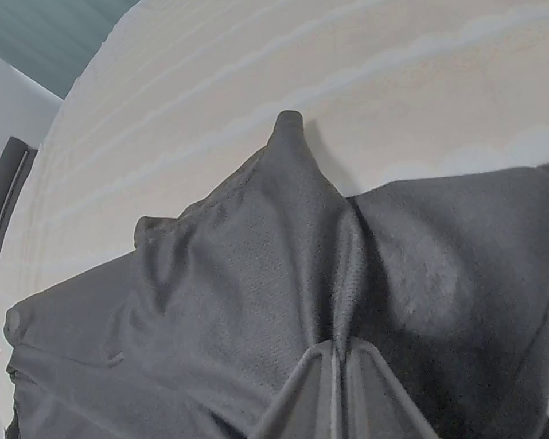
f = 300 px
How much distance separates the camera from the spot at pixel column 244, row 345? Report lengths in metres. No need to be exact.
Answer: I'd estimate 0.12 metres.
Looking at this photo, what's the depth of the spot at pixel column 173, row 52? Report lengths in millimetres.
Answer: I'd estimate 373 millimetres.
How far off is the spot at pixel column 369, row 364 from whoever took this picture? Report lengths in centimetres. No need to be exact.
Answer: Roughly 8 centimetres from the viewpoint.
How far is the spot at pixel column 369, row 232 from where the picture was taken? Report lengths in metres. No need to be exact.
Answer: 0.11 metres from the camera.
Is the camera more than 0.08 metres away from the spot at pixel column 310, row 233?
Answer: Yes
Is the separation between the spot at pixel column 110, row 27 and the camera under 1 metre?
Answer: No
